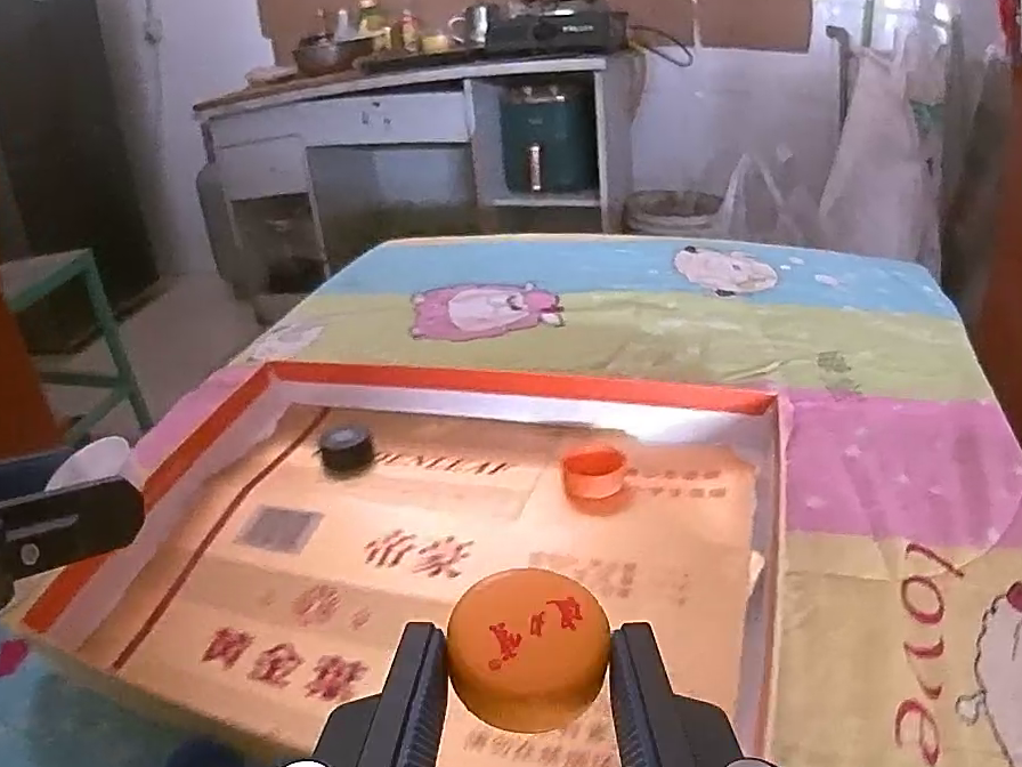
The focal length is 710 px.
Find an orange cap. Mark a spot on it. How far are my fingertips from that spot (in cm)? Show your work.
Where the fingertips would meet: at (539, 655), depth ≈ 12.9 cm
Orange cap: at (524, 639), depth ≈ 12.0 cm
Forward = object depth − fingertip depth = 12.0 − 12.9 = -0.9 cm
Right of the fingertips ≈ -0.3 cm
Down from the fingertips ≈ -0.5 cm
Total distance = √(forward² + right² + down²) = √((-0.9)² + (-0.3)² + (-0.5)²) = 1.1 cm
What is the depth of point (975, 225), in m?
1.27
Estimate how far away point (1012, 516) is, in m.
0.29
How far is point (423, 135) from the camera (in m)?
1.63
